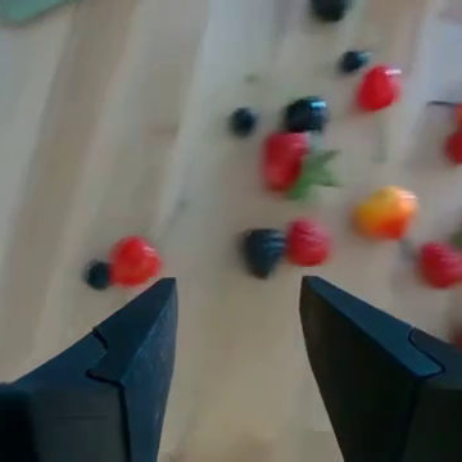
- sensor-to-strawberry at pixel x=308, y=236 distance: 8.7 inches
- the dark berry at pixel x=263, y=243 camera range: 8.5 inches
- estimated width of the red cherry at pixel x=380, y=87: 0.9 inches
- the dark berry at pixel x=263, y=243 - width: 0.8 inches
